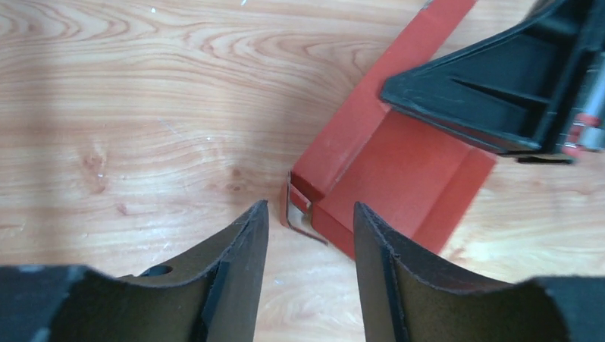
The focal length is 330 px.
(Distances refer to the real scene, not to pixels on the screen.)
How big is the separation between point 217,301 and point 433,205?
224mm

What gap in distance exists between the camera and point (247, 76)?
9.58 inches

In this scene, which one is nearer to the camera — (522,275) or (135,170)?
(135,170)

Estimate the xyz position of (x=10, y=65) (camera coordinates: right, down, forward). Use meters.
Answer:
(-0.184, -0.066, 0.210)

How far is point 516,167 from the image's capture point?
0.963 feet

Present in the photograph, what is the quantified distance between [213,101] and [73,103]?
0.088 meters

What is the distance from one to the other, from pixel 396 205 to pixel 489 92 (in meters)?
0.116

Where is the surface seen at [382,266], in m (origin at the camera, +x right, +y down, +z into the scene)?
(0.022, 0.026, 0.089)

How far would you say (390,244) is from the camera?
0.094 m

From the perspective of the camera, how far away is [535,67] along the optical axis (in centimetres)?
16.2

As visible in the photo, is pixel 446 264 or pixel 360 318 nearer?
pixel 446 264

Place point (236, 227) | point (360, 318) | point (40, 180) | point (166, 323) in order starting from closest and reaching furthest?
point (166, 323), point (236, 227), point (40, 180), point (360, 318)

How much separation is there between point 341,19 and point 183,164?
0.168 metres

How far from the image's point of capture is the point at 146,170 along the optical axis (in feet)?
0.736

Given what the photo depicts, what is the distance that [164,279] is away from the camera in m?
0.065

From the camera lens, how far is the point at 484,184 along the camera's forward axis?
0.285m

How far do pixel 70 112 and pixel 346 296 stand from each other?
0.231 metres

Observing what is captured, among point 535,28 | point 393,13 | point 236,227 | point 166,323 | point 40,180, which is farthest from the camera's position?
point 393,13

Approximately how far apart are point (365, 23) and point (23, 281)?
0.280 metres

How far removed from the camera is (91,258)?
21.4 cm

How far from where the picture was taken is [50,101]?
0.214m

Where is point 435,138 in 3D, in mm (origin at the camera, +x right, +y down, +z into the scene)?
(110, -27, 266)

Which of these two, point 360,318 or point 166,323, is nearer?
point 166,323
